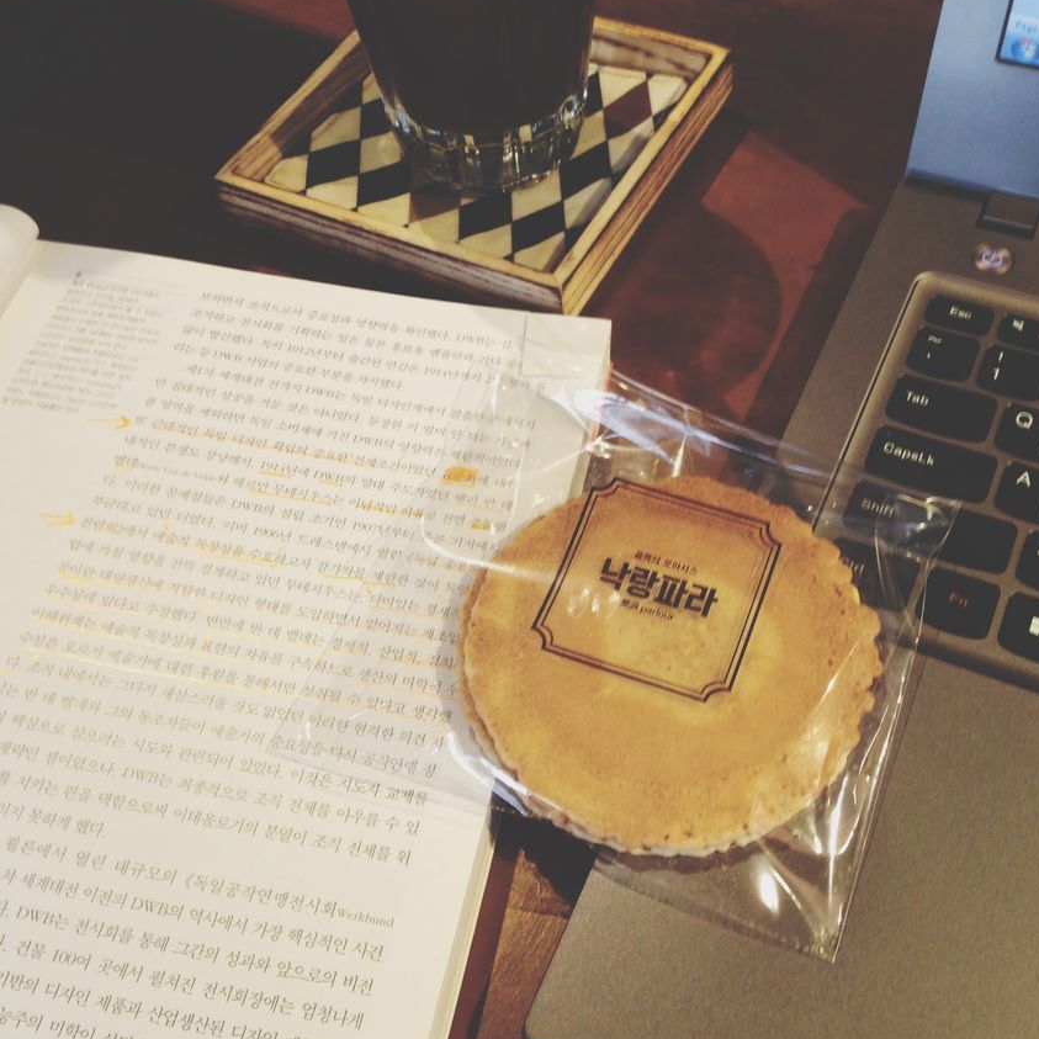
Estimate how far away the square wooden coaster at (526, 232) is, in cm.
55.0
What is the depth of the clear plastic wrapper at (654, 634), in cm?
38.4
